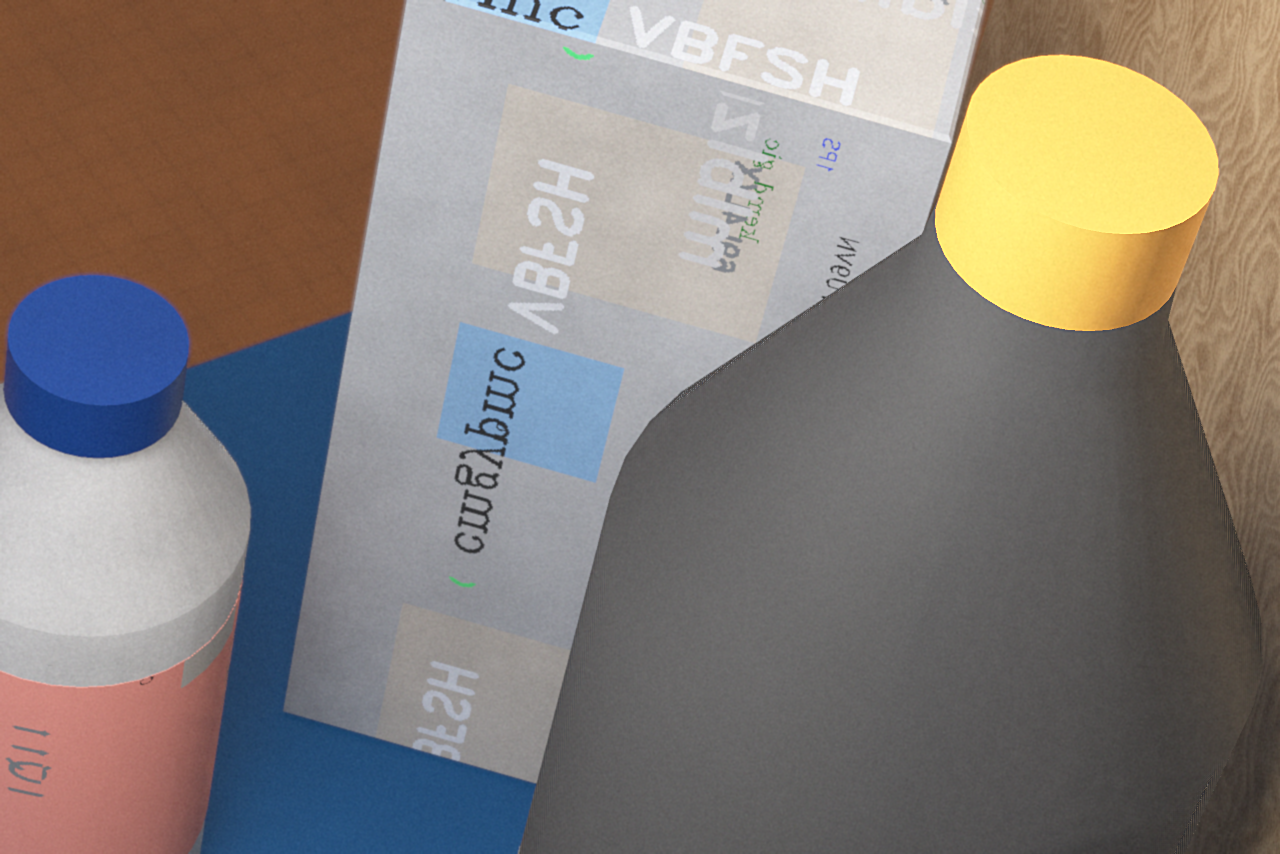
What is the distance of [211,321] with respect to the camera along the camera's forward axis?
2.01m

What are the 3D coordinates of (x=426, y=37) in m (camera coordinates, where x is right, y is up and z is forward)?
(-0.035, 0.064, 0.627)

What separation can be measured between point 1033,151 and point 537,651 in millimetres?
308

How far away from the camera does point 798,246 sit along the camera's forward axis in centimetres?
64.1

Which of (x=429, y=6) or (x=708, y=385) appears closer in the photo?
(x=708, y=385)

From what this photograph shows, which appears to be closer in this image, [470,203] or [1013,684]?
[1013,684]

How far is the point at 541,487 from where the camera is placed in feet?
2.28

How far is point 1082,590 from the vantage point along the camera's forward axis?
457 mm

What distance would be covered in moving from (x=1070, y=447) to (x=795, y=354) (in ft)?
0.13

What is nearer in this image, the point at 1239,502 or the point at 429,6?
the point at 1239,502

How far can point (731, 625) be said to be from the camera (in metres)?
0.47

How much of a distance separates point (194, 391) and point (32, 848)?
15.5 cm

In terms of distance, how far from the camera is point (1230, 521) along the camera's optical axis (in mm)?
487

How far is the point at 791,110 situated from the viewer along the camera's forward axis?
2.037 feet

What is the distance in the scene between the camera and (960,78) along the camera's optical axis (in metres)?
0.63

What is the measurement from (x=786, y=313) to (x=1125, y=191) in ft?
0.72

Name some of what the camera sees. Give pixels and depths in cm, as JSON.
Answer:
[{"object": "bottle", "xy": [110, 576], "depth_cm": 63.8}]

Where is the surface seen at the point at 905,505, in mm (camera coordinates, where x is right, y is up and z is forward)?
(32, -9, 454)
